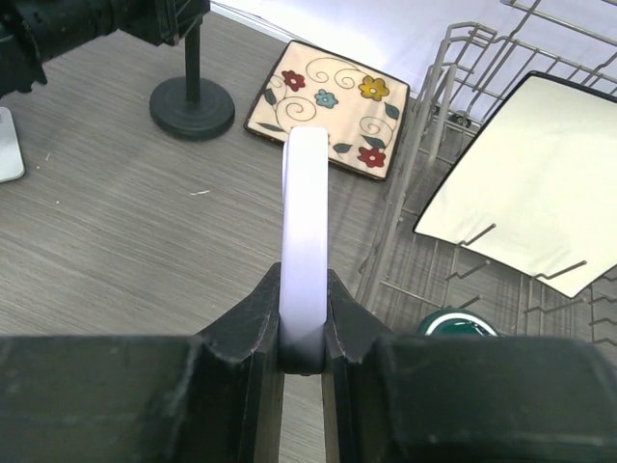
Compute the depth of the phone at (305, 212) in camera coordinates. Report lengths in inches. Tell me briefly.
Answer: 4.3 inches or so.
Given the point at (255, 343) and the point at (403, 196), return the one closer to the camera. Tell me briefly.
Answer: That would be the point at (255, 343).
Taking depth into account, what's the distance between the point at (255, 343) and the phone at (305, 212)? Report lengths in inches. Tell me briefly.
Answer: It's about 1.8 inches.
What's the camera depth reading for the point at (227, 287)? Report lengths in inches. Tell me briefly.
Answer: Maybe 16.7 inches.
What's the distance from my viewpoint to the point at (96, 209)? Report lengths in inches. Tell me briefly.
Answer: I'd estimate 17.1 inches.
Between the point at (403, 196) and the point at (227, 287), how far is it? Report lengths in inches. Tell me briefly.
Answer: Straight line: 8.6 inches.
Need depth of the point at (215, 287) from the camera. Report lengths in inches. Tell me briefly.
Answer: Somewhere near 16.6 inches.
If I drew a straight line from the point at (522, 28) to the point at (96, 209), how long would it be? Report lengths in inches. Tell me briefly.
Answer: approx 22.8 inches
